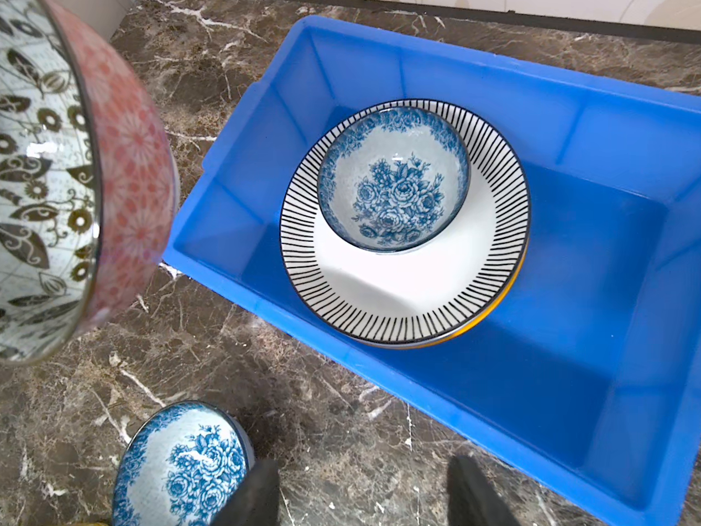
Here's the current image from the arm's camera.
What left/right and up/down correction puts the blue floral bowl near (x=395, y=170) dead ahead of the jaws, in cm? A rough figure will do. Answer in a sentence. Jog 3 centimeters to the right and 1 centimeter up.
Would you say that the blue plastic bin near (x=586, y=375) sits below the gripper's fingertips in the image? No.
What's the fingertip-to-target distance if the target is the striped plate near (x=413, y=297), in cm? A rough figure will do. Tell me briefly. Something like 21 centimeters.
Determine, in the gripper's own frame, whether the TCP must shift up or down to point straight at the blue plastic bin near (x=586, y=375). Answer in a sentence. To aim directly at the blue plastic bin near (x=586, y=375), the end effector must shift, in its own frame, down.
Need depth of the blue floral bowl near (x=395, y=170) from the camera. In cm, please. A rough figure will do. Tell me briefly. Estimated at 33 centimeters.
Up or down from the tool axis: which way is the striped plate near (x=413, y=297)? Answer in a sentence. For pointing at the striped plate near (x=413, y=297), the required vertical shift in the gripper's own frame is down.
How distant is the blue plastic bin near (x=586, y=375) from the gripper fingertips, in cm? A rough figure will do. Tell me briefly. 26 centimeters.
